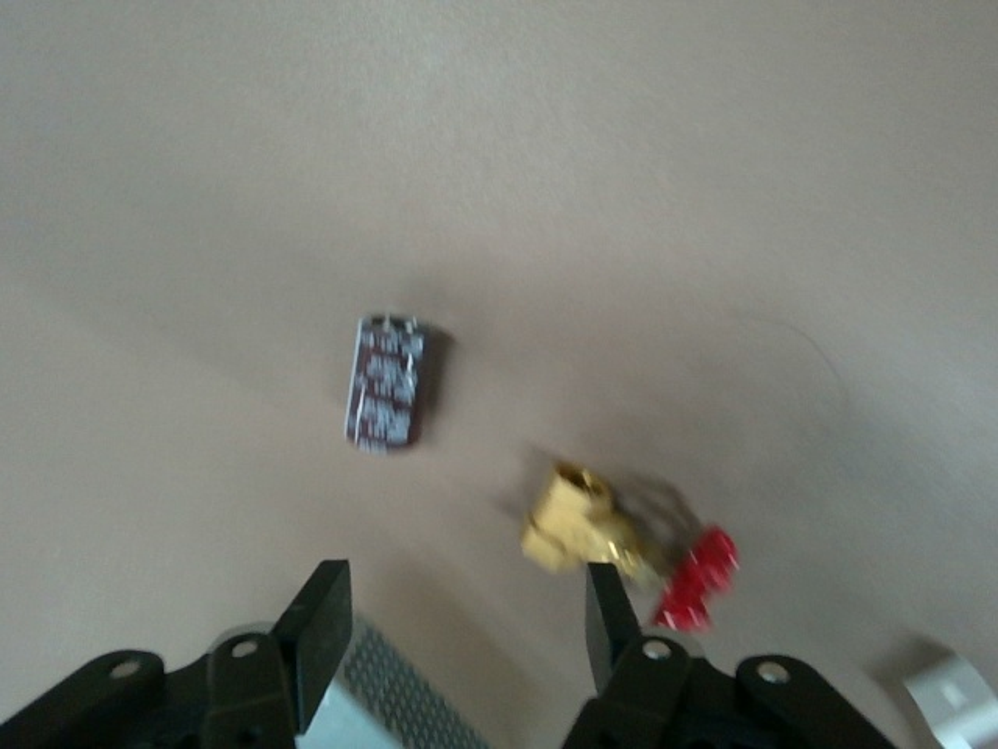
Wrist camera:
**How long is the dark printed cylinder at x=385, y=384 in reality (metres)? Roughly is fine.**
0.05 metres

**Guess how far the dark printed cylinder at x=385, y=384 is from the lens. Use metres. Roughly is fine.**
0.22 metres

